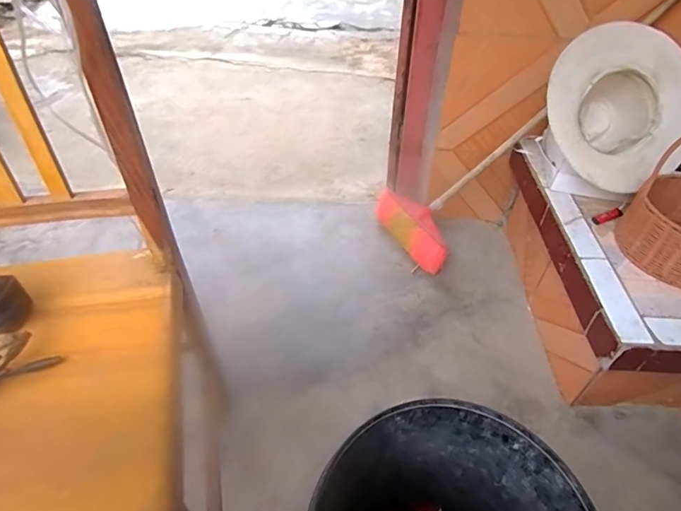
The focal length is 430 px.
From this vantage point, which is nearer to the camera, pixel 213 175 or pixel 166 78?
pixel 213 175

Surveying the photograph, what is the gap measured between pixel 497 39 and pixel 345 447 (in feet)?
3.136

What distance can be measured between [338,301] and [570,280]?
0.546 metres

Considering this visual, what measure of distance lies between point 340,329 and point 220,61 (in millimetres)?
1922

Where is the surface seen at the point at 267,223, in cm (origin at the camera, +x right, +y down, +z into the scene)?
(-22.8, -9.8, 137.9)

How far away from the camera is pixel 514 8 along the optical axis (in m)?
0.964

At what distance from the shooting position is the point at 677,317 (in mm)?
707

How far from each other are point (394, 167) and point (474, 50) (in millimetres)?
484

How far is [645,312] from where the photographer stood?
0.716 meters

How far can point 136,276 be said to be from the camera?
591 mm

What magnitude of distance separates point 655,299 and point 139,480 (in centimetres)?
82.9

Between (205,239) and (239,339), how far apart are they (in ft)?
1.250

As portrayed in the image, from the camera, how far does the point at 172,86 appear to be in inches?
82.52

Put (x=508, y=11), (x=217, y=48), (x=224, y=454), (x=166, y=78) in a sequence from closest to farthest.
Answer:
(x=224, y=454)
(x=508, y=11)
(x=166, y=78)
(x=217, y=48)

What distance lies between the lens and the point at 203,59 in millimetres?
2412

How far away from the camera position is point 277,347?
3.341ft

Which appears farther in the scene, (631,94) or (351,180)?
(351,180)

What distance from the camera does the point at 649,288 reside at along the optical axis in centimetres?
75.9

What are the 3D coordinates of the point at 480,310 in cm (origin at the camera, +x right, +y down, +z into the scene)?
(35.2, 13.9, 106.4)

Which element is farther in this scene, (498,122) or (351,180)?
(351,180)

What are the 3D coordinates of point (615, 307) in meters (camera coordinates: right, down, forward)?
(0.477, 0.091, 0.723)

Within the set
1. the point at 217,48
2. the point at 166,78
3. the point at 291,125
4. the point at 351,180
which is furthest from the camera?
the point at 217,48

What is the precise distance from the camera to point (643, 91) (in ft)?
2.894
